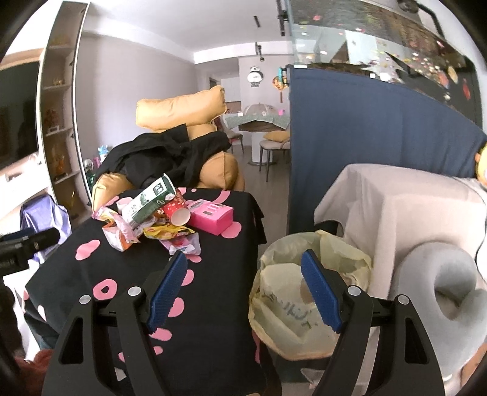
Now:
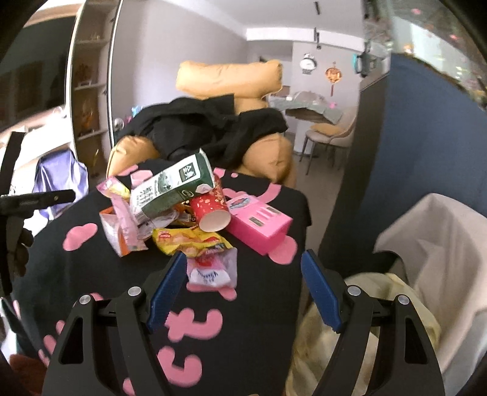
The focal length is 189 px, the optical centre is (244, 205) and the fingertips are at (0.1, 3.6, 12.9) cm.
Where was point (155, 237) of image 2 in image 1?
[144, 232]
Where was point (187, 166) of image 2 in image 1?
[157, 185]
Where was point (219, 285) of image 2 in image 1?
[188, 253]
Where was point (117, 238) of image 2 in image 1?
[118, 239]
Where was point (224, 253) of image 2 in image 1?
[190, 236]
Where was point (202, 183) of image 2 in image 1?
[168, 193]
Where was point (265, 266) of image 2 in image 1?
[220, 241]
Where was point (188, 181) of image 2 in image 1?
[159, 194]
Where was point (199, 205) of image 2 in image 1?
[169, 208]
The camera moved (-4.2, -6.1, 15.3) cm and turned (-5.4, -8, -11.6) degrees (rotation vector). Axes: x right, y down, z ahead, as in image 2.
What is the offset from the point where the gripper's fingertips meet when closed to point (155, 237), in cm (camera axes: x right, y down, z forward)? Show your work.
Match in image 1: (144, 232)
Lens distortion: significant, but it mostly cancels in the depth
Corrected for the turn = (144, 232) rotated by (5.4, 8, 11.6) degrees = (174, 196)
Disparity in y = 196 - 237 = -41 px
Pixels from centre = 196 - 205 = -9 px
Depth = (focal length * move down - pixels from centre * move ahead) / disparity = (189 * (-6.1) - (-9) * 15.3) / (-41) = (-1152.9 - (-137.7)) / (-41) = -1015.2 / (-41) = 24.8 cm
Right of the camera: about -12.8 cm
Down from the camera: about 4.7 cm
Offset = (right, down, depth) - fingertips = (-12.8, 4.7, 24.8) - (0.1, 3.6, 12.9) = (-12.9, 1.1, 11.9) cm
Between the fingers? no
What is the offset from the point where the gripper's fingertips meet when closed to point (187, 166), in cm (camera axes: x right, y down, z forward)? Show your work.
Match in image 1: (157, 185)
Lens distortion: too large to triangulate
Depth: about 27.7 cm
Right of the camera: about -8.8 cm
Down from the camera: about -6.0 cm
Offset = (right, down, depth) - fingertips = (-8.8, -6.0, 27.7) - (0.1, 3.6, 12.9) = (-8.9, -9.6, 14.8) cm
Between the fingers? no
